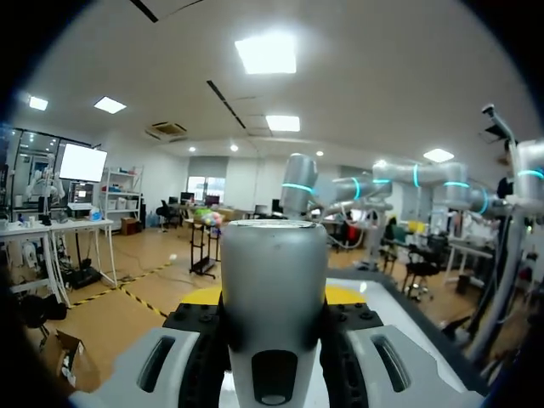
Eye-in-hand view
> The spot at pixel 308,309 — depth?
Roughly 0.07 m from the viewpoint.
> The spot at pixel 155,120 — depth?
Roughly 2.82 m from the viewpoint.
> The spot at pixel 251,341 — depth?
Roughly 0.07 m from the viewpoint.
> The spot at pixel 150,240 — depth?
Roughly 3.21 m from the viewpoint.
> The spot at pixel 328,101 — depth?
Roughly 2.24 m from the viewpoint.
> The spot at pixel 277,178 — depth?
Roughly 5.34 m from the viewpoint.
